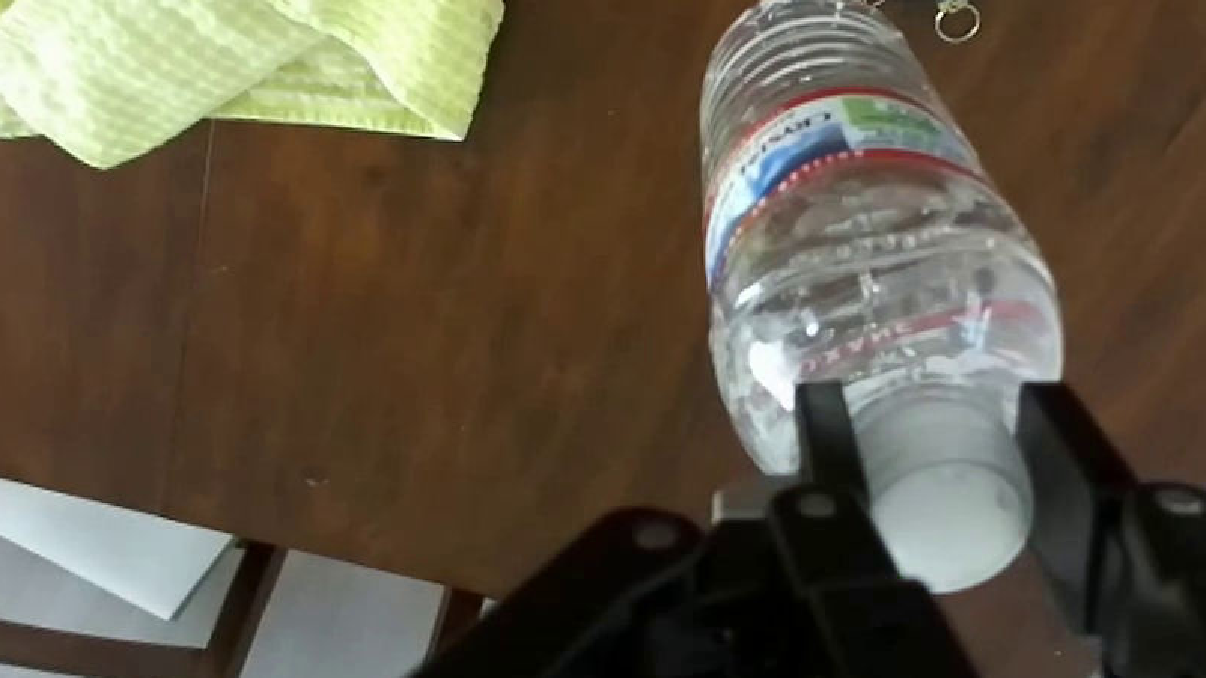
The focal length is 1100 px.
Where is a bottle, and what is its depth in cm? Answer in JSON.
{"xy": [864, 189], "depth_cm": 20.2}
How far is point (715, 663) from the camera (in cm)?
11.9
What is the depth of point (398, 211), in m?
0.630
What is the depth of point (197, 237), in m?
0.640
